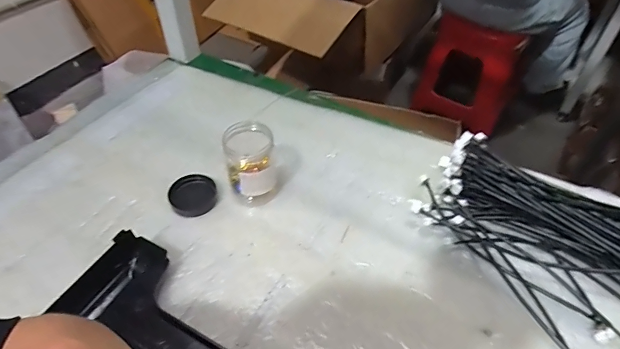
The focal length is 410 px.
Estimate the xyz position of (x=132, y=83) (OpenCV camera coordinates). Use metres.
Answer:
(-0.289, -0.148, 0.675)

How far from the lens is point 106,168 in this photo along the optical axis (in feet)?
1.822

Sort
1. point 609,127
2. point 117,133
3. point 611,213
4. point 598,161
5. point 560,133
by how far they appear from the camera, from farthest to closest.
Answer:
1. point 560,133
2. point 598,161
3. point 609,127
4. point 117,133
5. point 611,213

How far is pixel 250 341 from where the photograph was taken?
0.398m

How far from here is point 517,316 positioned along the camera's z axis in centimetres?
41.5

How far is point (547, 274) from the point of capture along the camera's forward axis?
0.445 meters

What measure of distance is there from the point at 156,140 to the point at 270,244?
0.807 ft

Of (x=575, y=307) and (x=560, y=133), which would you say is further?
(x=560, y=133)

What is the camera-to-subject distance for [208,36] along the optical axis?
7.599 ft

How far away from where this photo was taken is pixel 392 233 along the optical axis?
0.485 metres

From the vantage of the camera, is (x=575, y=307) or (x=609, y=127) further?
(x=609, y=127)

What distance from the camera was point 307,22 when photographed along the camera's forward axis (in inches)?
51.36

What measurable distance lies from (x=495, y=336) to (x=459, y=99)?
4.573 ft

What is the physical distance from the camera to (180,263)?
1.487 ft

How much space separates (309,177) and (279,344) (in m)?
0.219

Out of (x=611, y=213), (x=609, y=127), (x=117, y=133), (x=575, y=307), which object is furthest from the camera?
(x=609, y=127)

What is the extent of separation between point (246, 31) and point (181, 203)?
1.441m

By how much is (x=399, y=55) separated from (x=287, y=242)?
6.115ft

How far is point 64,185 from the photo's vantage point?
528 mm

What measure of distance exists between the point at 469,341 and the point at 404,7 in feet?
4.990

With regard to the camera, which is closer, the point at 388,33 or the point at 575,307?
the point at 575,307

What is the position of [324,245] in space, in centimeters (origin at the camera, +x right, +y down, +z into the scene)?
(1.6, 8.2, 47.5)

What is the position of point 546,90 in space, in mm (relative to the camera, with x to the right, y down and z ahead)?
(1076, -380, 1887)
